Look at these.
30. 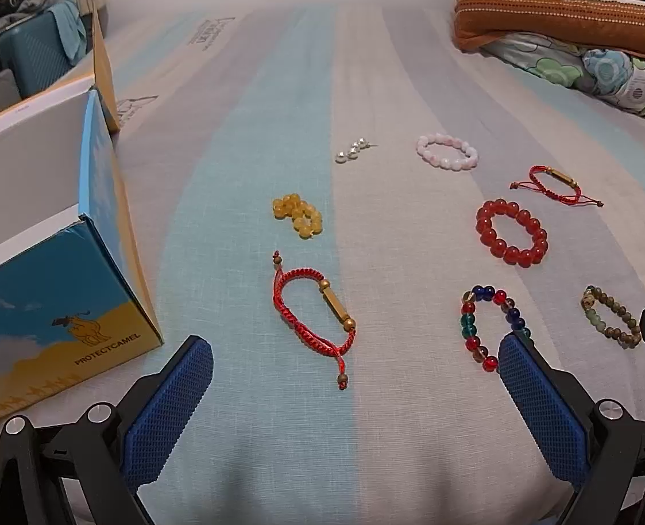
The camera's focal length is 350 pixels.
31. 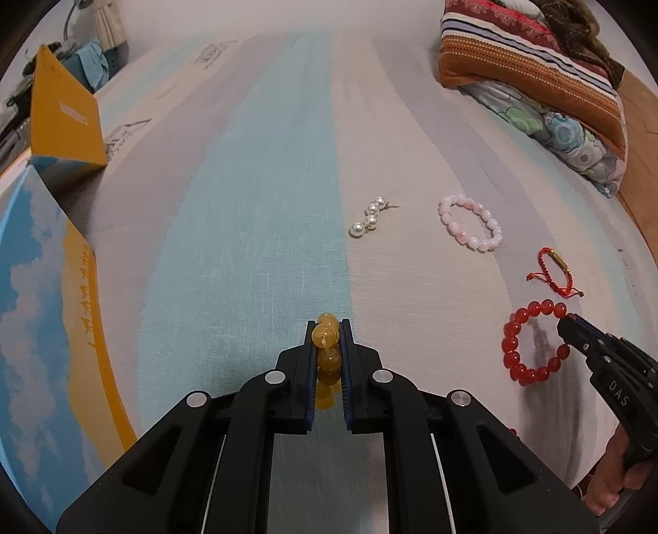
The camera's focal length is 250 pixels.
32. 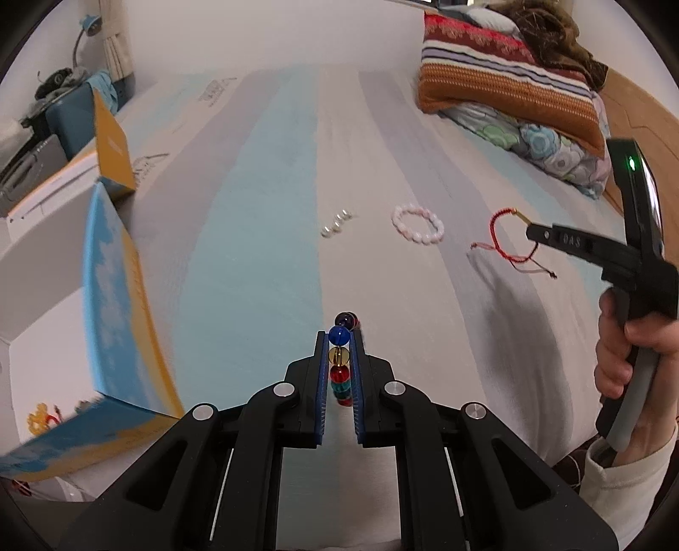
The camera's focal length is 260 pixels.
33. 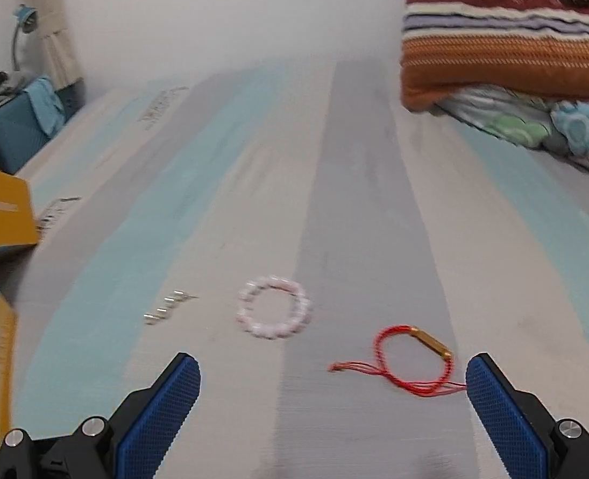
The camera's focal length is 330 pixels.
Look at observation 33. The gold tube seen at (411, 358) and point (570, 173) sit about 550 mm from each other.
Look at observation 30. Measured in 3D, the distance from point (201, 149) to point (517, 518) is 431 mm.
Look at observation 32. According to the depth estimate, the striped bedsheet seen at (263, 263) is 270 mm from the camera.
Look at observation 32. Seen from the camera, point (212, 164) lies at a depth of 392 mm.
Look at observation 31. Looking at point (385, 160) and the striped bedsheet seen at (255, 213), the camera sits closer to the striped bedsheet seen at (255, 213).
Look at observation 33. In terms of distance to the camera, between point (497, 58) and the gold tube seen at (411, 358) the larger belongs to point (497, 58).
